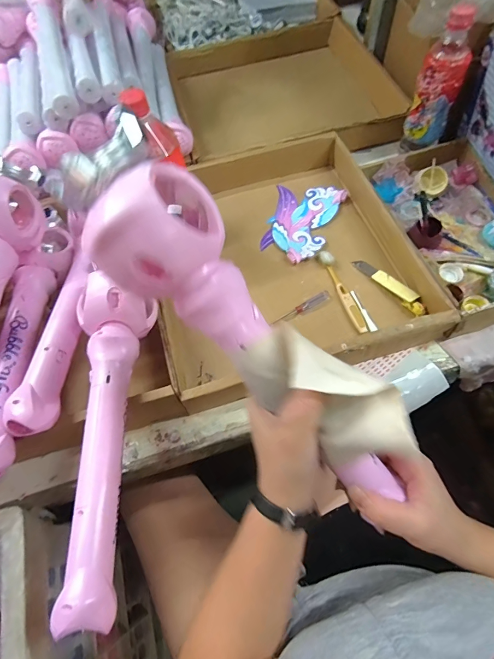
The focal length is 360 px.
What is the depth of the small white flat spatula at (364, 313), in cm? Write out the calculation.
Opposite edges: (350, 291), (375, 331)
Actual size: about 6.4 cm
Size in pixels = sqrt((375 - 350)^2 + (331 - 291)^2) = 47 px
Distance = focal length * actual size / size in pixels = 360 * 6.4 / 47 = 49.0 cm
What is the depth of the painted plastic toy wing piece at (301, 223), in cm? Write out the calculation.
Opposite edges: (317, 187), (293, 264)
Actual size: about 12.8 cm
Size in pixels = sqrt((317 - 293)^2 + (264 - 187)^2) = 81 px
Distance = focal length * actual size / size in pixels = 360 * 12.8 / 81 = 56.9 cm
